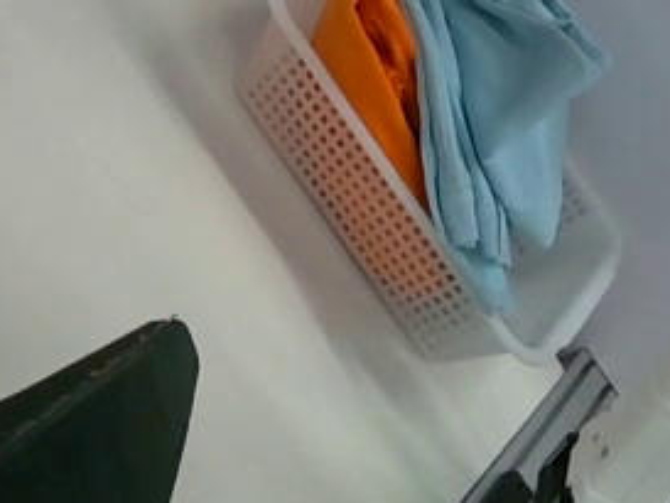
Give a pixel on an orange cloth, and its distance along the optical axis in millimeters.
(371, 33), 676 millimetres

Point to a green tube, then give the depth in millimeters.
There isn't a green tube in this view.

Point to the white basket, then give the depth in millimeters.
(359, 217), 731 millimetres

